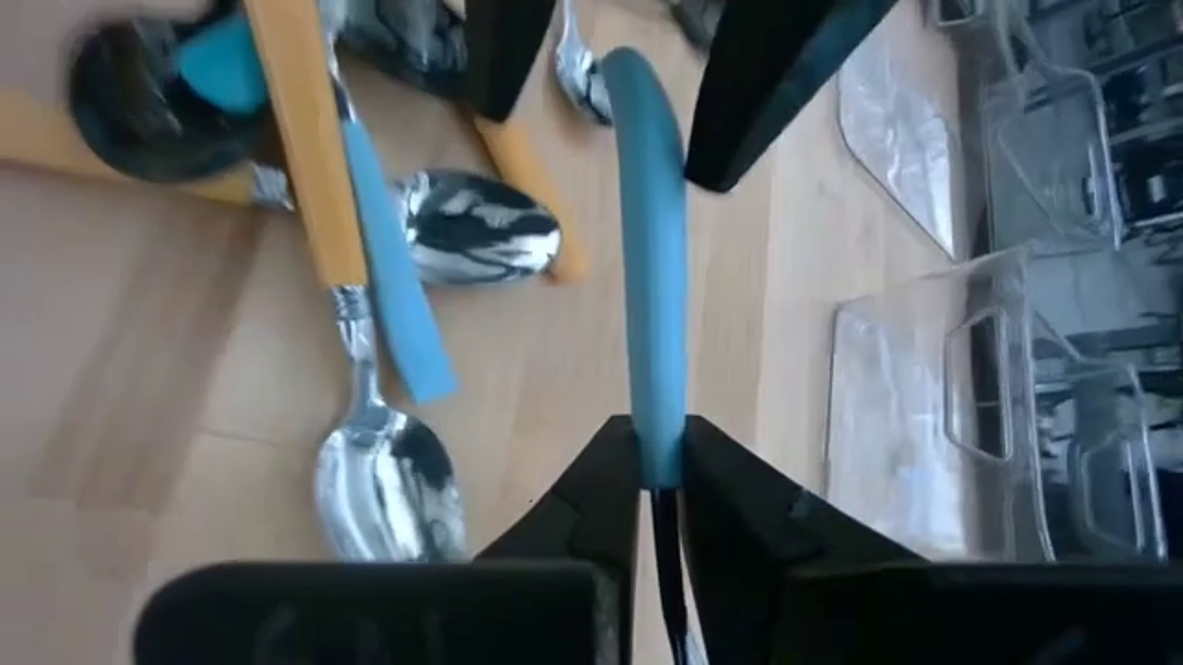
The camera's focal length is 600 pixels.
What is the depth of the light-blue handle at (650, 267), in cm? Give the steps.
Real span: about 1.0 cm
Edges: (625, 270), (686, 264)
Apparent span = sqrt((686 - 625)^2 + (270 - 264)^2) = 61 px
Distance = focal length * real span / apparent span = 600 * 1.0 / 61 = 9.8 cm
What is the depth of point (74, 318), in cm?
14.0
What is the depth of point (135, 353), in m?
0.15
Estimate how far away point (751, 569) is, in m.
0.07
